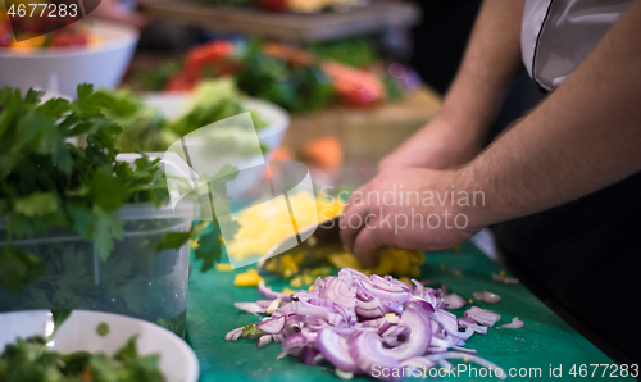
At what distance from the camera does point [473, 199] appear in centimetres?
=> 76.3
What depth does the camera see point [448, 124] at in centimetres?
=> 94.5
How far does the blurry background bowl at [250, 104] lie from the point of view of this shot in centimetres?
=> 128.5
If you stretched a string from point [223, 286] straight to point [607, 48], how long would it be in centimetres?
=> 41.5
